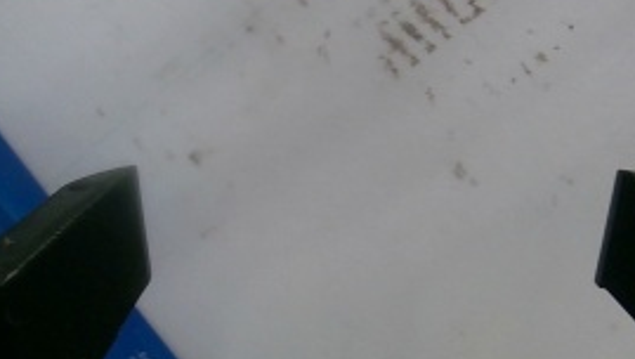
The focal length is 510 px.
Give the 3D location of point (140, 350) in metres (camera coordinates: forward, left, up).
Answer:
(0.262, 0.090, -0.087)

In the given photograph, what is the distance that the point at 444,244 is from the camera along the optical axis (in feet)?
0.930

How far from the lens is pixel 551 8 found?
10.74 inches

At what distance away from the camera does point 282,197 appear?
0.283 meters

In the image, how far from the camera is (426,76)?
0.277m

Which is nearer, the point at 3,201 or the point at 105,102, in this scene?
the point at 3,201

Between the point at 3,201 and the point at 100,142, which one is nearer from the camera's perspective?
the point at 3,201

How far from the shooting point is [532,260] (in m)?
0.283

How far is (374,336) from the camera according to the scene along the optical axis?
0.288 metres

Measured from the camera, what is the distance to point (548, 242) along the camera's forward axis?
0.926 ft

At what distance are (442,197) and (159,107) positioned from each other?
0.536ft

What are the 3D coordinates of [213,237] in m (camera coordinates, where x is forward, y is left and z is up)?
(0.286, 0.058, -0.032)

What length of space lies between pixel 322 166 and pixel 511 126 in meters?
0.105

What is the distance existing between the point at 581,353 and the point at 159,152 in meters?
0.261

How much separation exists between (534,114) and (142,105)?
214 mm

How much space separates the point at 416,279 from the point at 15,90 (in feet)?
0.806

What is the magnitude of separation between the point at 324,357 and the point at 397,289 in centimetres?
5.7

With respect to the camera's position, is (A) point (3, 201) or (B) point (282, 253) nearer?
(A) point (3, 201)

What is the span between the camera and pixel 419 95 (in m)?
0.278

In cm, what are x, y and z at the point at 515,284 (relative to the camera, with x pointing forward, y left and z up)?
(28.4, -11.0, -5.8)

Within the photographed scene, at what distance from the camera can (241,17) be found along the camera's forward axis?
27.7 centimetres
